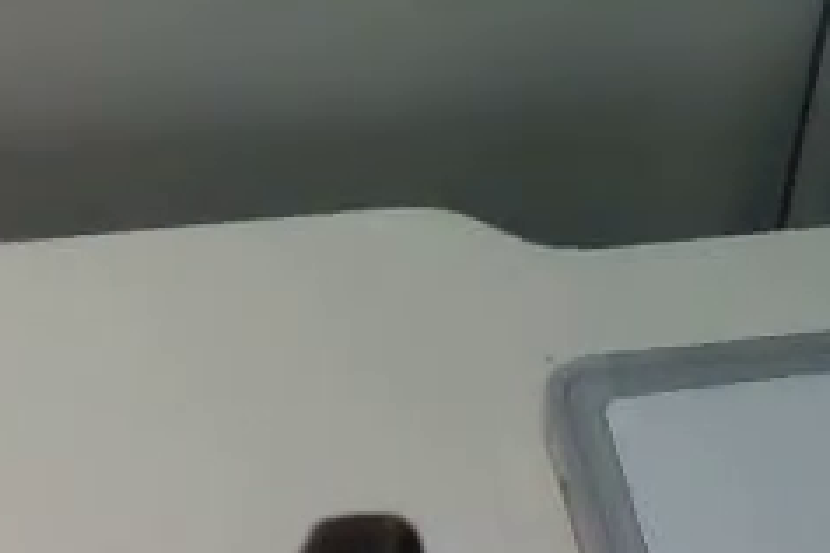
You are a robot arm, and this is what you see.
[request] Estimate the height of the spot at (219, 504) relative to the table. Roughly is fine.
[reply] 0 centimeters.
